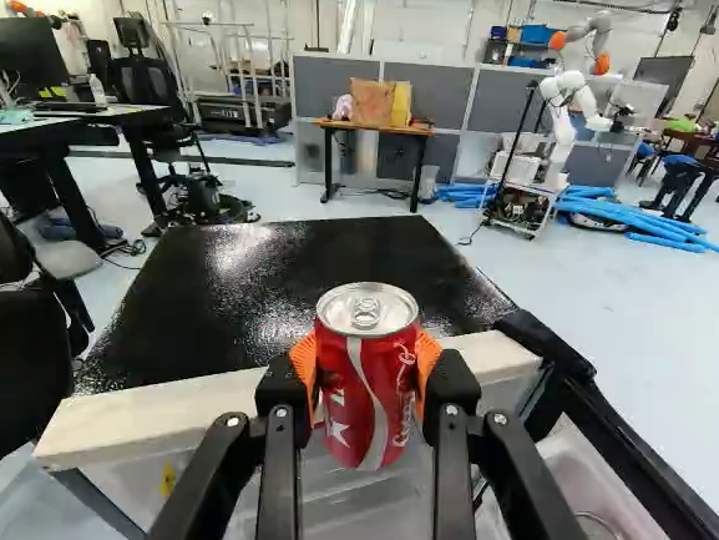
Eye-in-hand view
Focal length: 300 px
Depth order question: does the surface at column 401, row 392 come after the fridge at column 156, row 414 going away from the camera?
no
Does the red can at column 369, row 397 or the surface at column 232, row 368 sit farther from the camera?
the surface at column 232, row 368
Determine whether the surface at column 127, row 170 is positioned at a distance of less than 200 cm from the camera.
no
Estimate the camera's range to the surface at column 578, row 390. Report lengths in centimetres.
roughly 26.4 cm
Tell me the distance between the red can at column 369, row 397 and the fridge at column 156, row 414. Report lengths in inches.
roughly 6.9 in
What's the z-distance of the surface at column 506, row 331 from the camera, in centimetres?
roughly 32.0 cm
